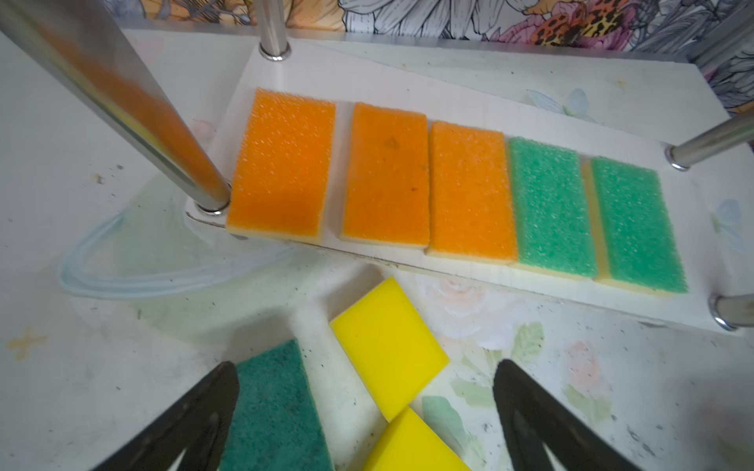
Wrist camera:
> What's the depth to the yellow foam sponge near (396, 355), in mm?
224 mm.
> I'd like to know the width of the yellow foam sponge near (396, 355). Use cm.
6.9 cm.
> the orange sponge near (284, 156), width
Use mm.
67 mm.
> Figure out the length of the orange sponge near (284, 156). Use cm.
11.5 cm.
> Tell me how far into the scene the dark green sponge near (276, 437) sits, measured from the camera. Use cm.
18.5 cm.
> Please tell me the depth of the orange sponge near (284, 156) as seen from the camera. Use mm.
205 mm.
